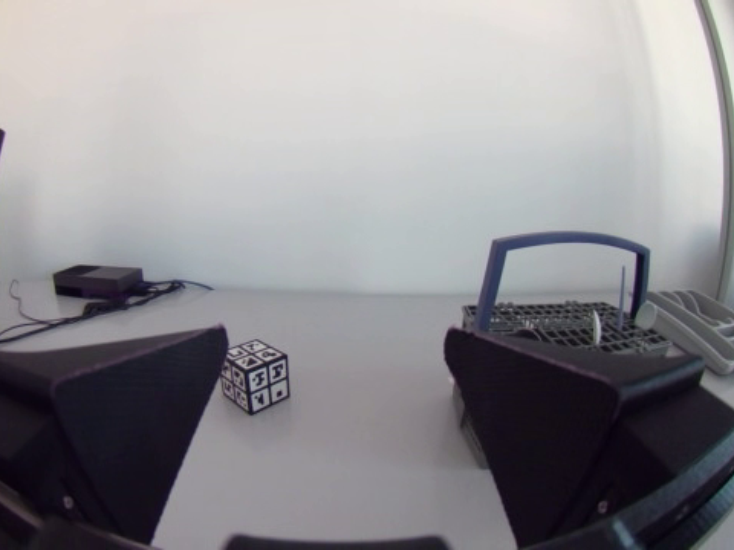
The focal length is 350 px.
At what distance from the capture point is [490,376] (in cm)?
8.3

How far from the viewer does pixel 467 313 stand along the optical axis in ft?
1.222

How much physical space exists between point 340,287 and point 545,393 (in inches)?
30.34

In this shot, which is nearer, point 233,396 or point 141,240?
point 233,396

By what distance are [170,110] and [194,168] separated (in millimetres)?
175

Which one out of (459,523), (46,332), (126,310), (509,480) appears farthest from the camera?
(126,310)

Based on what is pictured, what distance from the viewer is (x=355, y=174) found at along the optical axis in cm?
76.1

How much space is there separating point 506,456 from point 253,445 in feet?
1.013

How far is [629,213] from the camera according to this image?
2.650 feet

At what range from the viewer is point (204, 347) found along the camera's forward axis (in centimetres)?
8.7

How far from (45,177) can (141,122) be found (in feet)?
1.445

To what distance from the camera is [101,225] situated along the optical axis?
0.758 m

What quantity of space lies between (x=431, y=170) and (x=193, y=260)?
2.048 feet

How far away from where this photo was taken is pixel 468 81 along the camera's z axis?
0.711m

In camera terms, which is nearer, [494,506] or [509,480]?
[509,480]

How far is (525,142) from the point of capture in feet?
2.471

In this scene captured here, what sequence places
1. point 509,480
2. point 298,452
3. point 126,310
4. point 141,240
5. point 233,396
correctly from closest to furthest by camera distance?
point 509,480 → point 298,452 → point 233,396 → point 126,310 → point 141,240

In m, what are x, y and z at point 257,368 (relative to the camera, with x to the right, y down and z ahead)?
(-0.117, 0.104, 0.355)

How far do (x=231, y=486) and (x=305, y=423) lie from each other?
118 millimetres

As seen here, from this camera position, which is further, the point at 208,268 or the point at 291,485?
the point at 208,268

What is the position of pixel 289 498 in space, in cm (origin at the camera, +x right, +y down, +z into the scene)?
(-6.1, 19.4, 24.7)

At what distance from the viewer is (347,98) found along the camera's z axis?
2.346ft

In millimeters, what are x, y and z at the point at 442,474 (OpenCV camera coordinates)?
(75, 189, 284)
